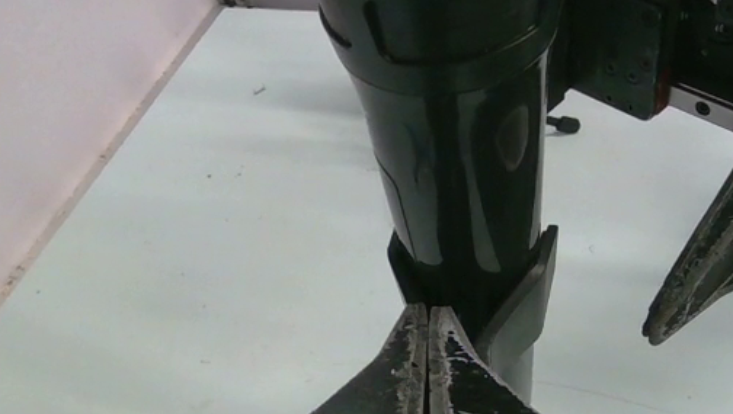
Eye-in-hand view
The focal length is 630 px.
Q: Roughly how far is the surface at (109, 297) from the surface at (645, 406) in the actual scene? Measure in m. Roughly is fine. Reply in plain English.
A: The surface at (109, 297) and the surface at (645, 406) sit about 0.48 m from each other.
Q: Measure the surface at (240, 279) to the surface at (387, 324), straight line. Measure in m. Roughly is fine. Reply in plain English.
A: The surface at (387, 324) lies at a distance from the surface at (240, 279) of about 0.15 m.
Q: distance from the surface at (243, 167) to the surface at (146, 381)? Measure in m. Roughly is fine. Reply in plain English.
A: The distance from the surface at (243, 167) to the surface at (146, 381) is 0.24 m.
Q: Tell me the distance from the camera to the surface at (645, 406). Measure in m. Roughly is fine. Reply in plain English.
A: The surface at (645, 406) appears at a camera distance of 0.42 m.
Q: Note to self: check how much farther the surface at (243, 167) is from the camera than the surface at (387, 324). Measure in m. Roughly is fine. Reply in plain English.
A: From the camera, the surface at (243, 167) is more distant than the surface at (387, 324) by 0.16 m.
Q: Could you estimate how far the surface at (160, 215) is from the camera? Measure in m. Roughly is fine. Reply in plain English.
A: The picture puts the surface at (160, 215) at a depth of 0.66 m.
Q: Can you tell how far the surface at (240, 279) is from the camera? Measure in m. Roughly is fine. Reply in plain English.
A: From the lens, the surface at (240, 279) is about 0.58 m away.
